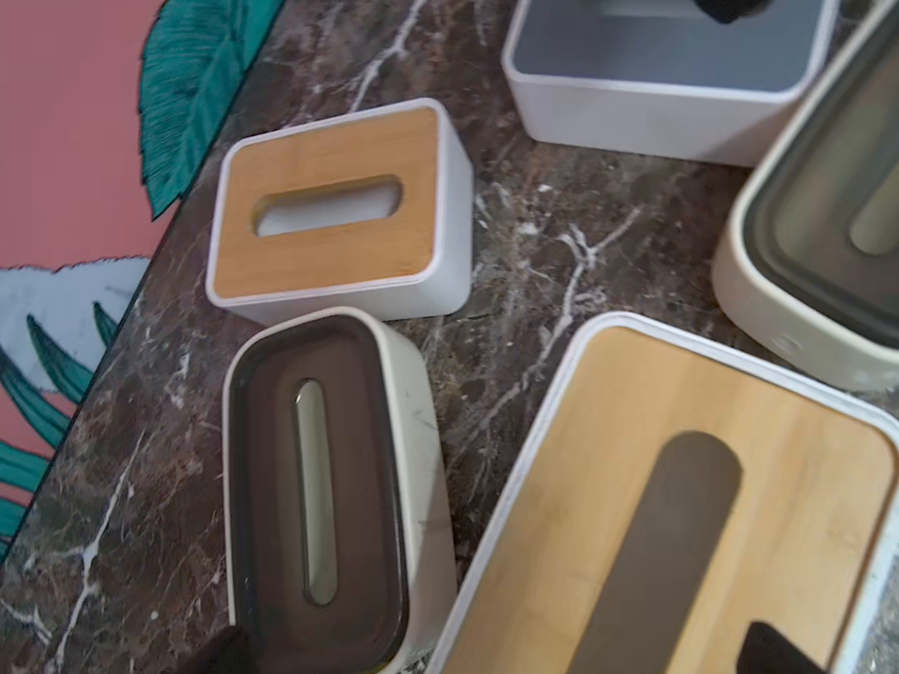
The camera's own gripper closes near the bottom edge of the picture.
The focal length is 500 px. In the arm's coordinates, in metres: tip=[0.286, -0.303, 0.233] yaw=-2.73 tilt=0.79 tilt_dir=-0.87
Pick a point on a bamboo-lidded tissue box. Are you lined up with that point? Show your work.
Bamboo-lidded tissue box: pixel (344, 212)
Spot straight below the gripper: (567, 586)
Gap right in the image ~ -0.150 m
Gap up in the image ~ 0.214 m
Image right, in the arm's axes = (cos(yaw), sin(yaw)) = (cos(-2.73), sin(-2.73)) = (-0.916, -0.400)
Image up, in the arm's axes = (-sin(yaw), cos(yaw)) = (0.400, -0.916)
Move = gap right * image right + gap up * image up = -0.150 * (-0.916, -0.400) + 0.214 * (0.400, -0.916) = (0.223, -0.136) m
Target = tip + move = (0.286, -0.303) + (0.223, -0.136) = (0.509, -0.439) m
Distance to move = sqrt(0.223**2 + (-0.136)**2) = 0.261 m
Lined up (within 0.02 m)? 0.261 >= 0.02, so no
